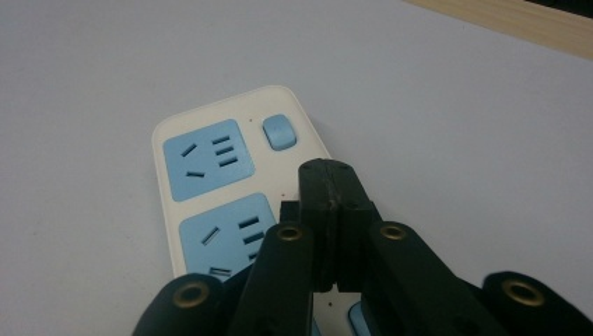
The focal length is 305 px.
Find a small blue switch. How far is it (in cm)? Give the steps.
Location: (279, 131)
Edge pixels: (267, 137), (290, 127)
Size in the image = √((290 − 267)² + (137 − 127)²) = 25 px
Actual size ≈ 1.1 cm
Distance from the camera = focal length × actual size ÷ size in the image = 305 × 1.1 ÷ 25 = 13.4 cm
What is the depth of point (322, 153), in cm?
12.7
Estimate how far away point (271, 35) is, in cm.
22.1
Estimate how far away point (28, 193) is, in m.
0.157
